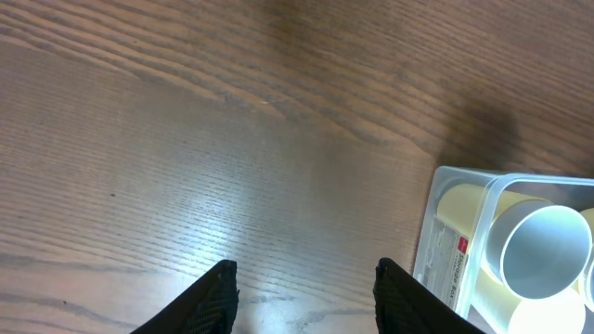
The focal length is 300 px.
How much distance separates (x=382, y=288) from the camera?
0.283 ft

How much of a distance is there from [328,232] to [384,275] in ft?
0.776

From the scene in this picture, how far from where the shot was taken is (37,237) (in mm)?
280

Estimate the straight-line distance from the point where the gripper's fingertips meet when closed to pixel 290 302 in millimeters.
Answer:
258

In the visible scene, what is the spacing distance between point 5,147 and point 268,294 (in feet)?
0.917

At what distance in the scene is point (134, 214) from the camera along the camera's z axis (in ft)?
0.943

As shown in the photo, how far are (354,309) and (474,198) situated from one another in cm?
18.6

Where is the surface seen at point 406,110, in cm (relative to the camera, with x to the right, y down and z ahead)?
(10.7, -5.7, 30.2)

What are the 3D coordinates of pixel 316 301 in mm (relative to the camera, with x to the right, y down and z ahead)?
(18, 147, 330)

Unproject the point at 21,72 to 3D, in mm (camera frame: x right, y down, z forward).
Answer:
(-236, -80, 253)

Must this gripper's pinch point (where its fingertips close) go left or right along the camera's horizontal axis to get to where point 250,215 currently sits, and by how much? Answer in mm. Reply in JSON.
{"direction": "left", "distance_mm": 48}

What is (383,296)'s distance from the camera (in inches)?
3.36

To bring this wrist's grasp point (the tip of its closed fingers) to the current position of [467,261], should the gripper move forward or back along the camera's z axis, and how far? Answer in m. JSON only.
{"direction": "forward", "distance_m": 0.135}

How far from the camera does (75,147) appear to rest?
0.884 feet

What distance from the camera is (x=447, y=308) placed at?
0.061 meters

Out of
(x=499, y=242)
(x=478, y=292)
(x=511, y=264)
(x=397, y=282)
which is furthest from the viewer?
(x=478, y=292)

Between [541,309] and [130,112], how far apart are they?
0.396 meters

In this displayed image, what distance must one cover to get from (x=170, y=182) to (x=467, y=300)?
276mm

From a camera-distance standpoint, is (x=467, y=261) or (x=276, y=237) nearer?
(x=467, y=261)

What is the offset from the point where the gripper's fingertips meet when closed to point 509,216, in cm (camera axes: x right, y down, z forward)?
(15.7, 0.3, 12.6)

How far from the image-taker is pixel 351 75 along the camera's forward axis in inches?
11.37

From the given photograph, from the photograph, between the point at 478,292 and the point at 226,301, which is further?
the point at 478,292

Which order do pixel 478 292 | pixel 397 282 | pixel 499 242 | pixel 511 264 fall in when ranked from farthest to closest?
pixel 478 292, pixel 511 264, pixel 499 242, pixel 397 282

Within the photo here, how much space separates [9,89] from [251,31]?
0.697 ft

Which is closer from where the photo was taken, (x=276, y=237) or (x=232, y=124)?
(x=232, y=124)

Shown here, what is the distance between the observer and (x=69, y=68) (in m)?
0.257

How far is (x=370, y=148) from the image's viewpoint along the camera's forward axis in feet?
1.001
